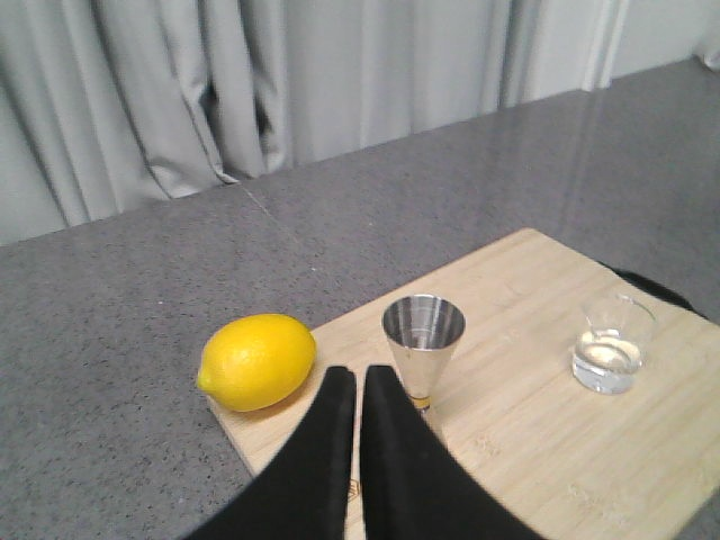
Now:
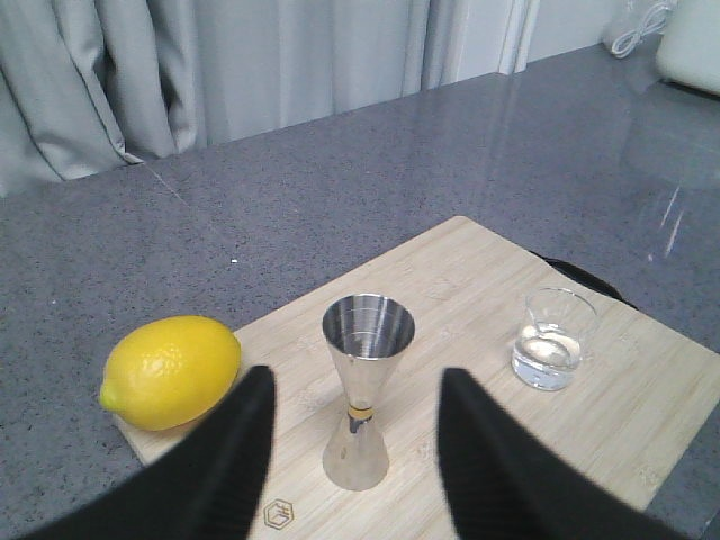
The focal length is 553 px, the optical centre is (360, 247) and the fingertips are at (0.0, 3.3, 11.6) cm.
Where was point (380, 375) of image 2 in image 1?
[434, 366]
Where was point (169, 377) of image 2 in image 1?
[254, 364]
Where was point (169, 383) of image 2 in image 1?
[254, 369]
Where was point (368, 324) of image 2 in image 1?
[424, 322]
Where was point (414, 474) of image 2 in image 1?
[471, 462]
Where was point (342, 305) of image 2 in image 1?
[400, 304]
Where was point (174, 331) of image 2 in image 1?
[260, 327]
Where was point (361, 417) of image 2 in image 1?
[419, 406]
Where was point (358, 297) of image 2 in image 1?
[414, 298]
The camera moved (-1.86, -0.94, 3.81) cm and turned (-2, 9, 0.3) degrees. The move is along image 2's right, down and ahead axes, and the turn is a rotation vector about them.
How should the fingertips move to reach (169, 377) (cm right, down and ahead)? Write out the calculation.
In image 1: (254, 364)
Lens distortion: small
Corrected for the turn = (254, 364) rotated by (2, -9, -0.3) degrees = (162, 349)
Parallax in y = 349 − 377 = -28 px
Pixels from centre = 349 − 247 = 102 px
Depth = (focal length × move down − pixels from centre × move ahead) / parallax = (553 × (-0.94) − 102 × 3.81) / (-28) = (-519.82 − 388.62) / (-28) = -908.44 / (-28) = 32.4 cm
Right of the camera = (x − centre x) × depth / focal length = (169 − 360) × 32.4 / 553 = -11.2 cm
Down from the camera = (y − centre y) × depth / focal length = (377 − 247) × 32.4 / 553 = 7.6 cm
Offset = (right, down, depth) − fingertips = (-11.2, 7.6, 32.4) − (0.0, 3.3, 11.6) = (-11.2, 4.3, 20.8) cm
Between the fingers? no
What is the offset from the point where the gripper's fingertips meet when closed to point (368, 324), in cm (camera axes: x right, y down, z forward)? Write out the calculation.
In image 1: (424, 322)
Lens distortion: small
Corrected for the turn = (424, 322) rotated by (2, -9, -0.3) degrees = (337, 302)
Parallax in x = 337 − 368 = -31 px
Pixels from centre = 337 − 360 = -23 px
Depth = (focal length × move right − pixels from centre × move ahead) / parallax = (553 × (-1.86) − (-23) × 3.81) / (-31) = (-1028.58 − (-87.63)) / (-31) = -940.95 / (-31) = 30.4 cm
Right of the camera = (x − centre x) × depth / focal length = (368 − 360) × 30.4 / 553 = 0.4 cm
Down from the camera = (y − centre y) × depth / focal length = (324 − 247) × 30.4 / 553 = 4.2 cm
Offset = (right, down, depth) − fingertips = (0.4, 4.2, 30.4) − (0.0, 3.3, 11.6) = (0.4, 0.9, 18.8) cm
Between the fingers? no
